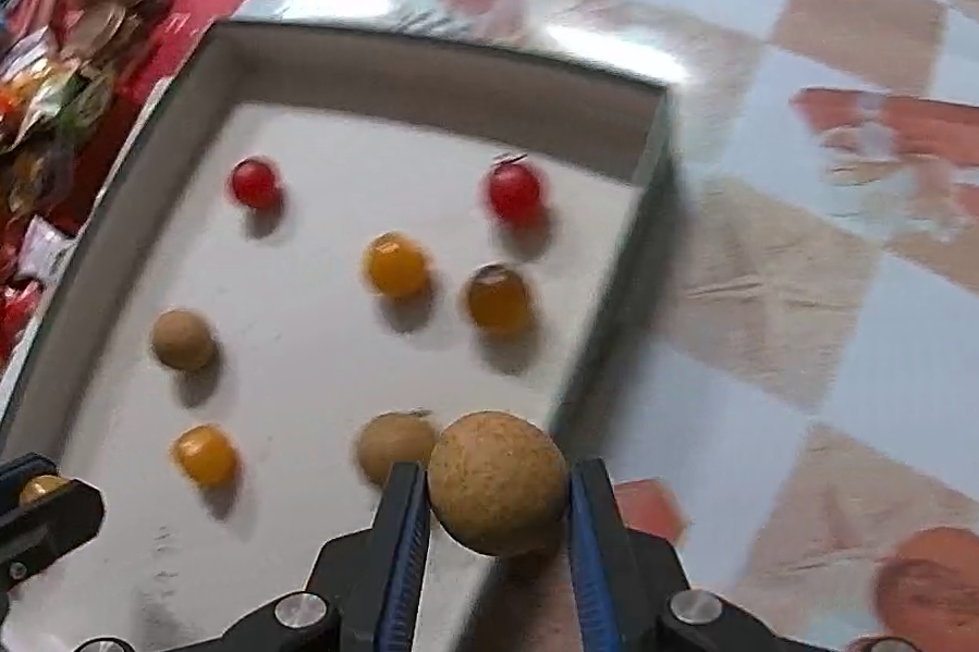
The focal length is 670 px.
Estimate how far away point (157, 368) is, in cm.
24.7
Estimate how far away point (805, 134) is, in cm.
21.3
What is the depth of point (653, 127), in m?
0.210
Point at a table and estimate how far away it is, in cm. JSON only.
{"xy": [891, 279], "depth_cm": 19.0}
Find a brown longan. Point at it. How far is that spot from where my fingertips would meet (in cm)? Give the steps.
Where the fingertips would meet: pixel (498, 500), depth ≈ 12.9 cm
Brown longan: pixel (498, 481), depth ≈ 11.1 cm
Forward = object depth - fingertip depth = 11.1 - 12.9 = -1.8 cm
Right of the fingertips ≈ 0.0 cm
Down from the fingertips ≈ -0.9 cm
Total distance = sqrt(forward^2 + right^2 + down^2) = sqrt((-1.8)^2 + 0.0^2 + (-0.9)^2) = 2.0 cm
